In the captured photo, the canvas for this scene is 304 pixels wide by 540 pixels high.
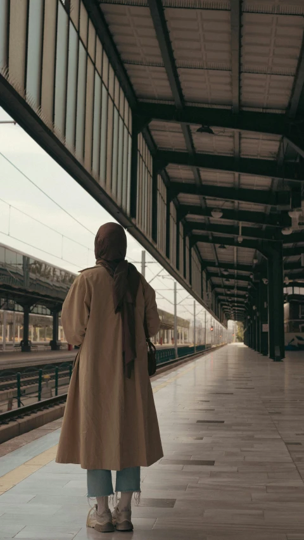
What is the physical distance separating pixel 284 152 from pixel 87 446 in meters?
17.3

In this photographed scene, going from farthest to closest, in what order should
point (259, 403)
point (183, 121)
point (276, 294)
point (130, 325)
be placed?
point (276, 294), point (183, 121), point (259, 403), point (130, 325)

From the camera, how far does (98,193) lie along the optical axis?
14258mm

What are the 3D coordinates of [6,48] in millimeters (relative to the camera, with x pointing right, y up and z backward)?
(-2087, 3169, -8406)

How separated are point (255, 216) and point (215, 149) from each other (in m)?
8.29

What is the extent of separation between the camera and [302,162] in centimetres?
1942

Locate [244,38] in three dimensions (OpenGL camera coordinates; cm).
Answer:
(205, 515, -1310)

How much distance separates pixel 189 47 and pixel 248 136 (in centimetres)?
565

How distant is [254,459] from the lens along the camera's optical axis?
5.61 metres

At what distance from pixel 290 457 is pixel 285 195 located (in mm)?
18865

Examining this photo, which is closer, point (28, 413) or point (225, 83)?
point (28, 413)

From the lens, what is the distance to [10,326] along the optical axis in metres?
42.5

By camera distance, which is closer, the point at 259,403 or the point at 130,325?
the point at 130,325

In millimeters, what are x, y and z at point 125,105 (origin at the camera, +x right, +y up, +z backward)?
(-756, 4739, -16922)

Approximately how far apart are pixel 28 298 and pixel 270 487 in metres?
35.8

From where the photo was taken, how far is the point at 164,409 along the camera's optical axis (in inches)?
379

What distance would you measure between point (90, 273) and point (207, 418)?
5565 millimetres

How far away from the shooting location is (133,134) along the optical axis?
18.0 m

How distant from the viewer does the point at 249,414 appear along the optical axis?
29.8 feet

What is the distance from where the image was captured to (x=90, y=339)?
11.6 feet

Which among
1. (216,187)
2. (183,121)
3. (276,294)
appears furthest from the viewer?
(276,294)

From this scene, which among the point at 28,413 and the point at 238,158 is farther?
the point at 238,158

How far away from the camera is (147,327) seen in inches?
150
